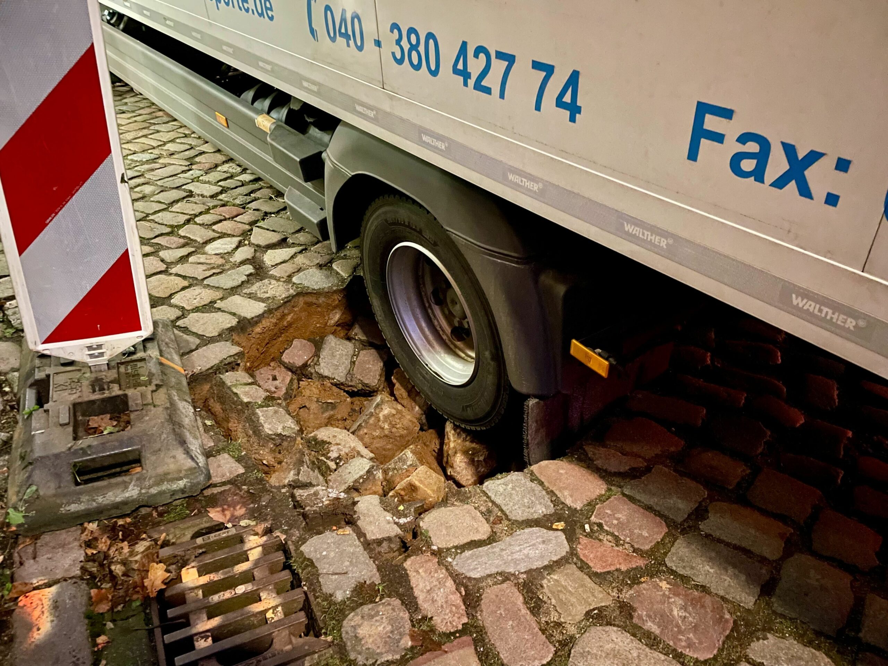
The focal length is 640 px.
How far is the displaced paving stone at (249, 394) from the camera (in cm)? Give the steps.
Opposite edges: (235, 393), (267, 393)
Real size ≈ 16.1 cm
Apparent size = 267 − 235 = 32 px
Depth = focal length × real size ÷ apparent size = 640 × 16.1 ÷ 32 = 322.0 cm
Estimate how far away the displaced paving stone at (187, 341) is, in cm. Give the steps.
Opposite edges: (173, 331), (200, 342)
Real size ≈ 15.8 cm
Apparent size = √((200 − 173)² + (342 − 331)²) = 29 px
Depth = focal length × real size ÷ apparent size = 640 × 15.8 ÷ 29 = 348.7 cm
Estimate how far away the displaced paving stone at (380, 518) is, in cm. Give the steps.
Opposite edges: (359, 497), (386, 537)
Real size ≈ 18.4 cm
Apparent size = √((386 − 359)² + (537 − 497)²) = 48 px
Depth = focal length × real size ÷ apparent size = 640 × 18.4 ÷ 48 = 245.3 cm
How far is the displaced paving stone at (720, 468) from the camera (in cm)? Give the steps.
Opposite edges: (688, 453), (746, 474)
Real size ≈ 25.8 cm
Apparent size = √((746 − 688)² + (474 − 453)²) = 62 px
Depth = focal length × real size ÷ apparent size = 640 × 25.8 ÷ 62 = 266.3 cm
